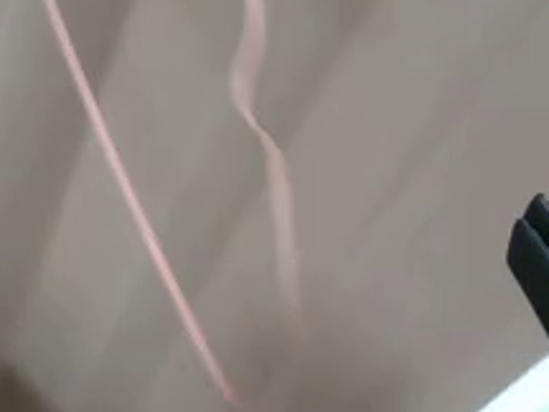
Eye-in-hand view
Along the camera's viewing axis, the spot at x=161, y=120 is 72.5 cm out.
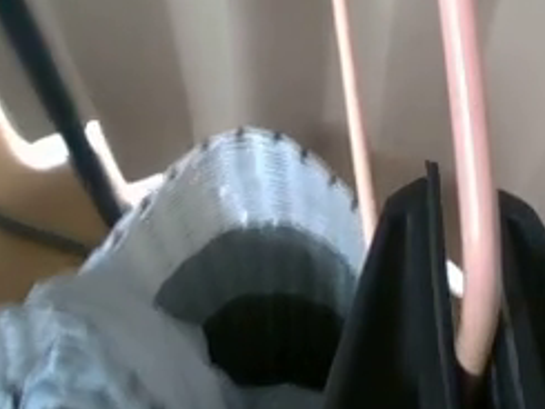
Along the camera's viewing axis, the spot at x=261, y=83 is 87.2 cm out.
